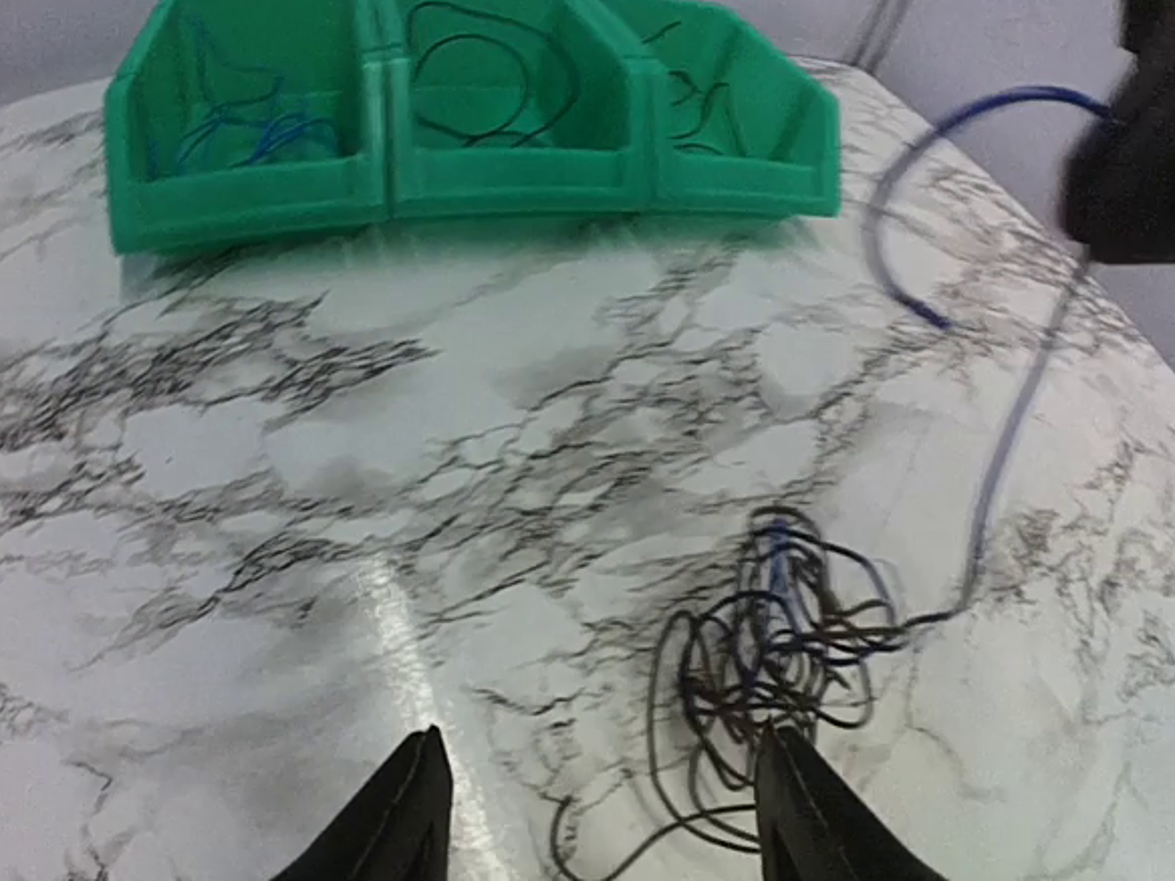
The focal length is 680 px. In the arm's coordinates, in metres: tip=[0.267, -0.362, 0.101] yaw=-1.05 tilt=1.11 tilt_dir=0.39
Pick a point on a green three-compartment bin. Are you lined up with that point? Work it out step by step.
Green three-compartment bin: pixel (295, 105)
Spot straight below the gripper: (517, 810)
Gap right in the image ≈ -0.160 m
Gap up in the image ≈ 0.344 m
Image right, in the arm's axes = (cos(yaw), sin(yaw)) = (cos(-1.05), sin(-1.05)) = (0.498, -0.867)
Image up, in the arm's axes = (-sin(yaw), cos(yaw)) = (0.867, 0.498)
Move = gap right × image right + gap up × image up = -0.160 × (0.498, -0.867) + 0.344 × (0.867, 0.498) = (0.219, 0.310) m
Target = tip + move = (0.267, -0.362) + (0.219, 0.310) = (0.486, -0.052) m
Distance to move = √(0.219² + 0.310²) = 0.380 m
Lined up (within 0.02 m)? 0.380 ≥ 0.02, so no
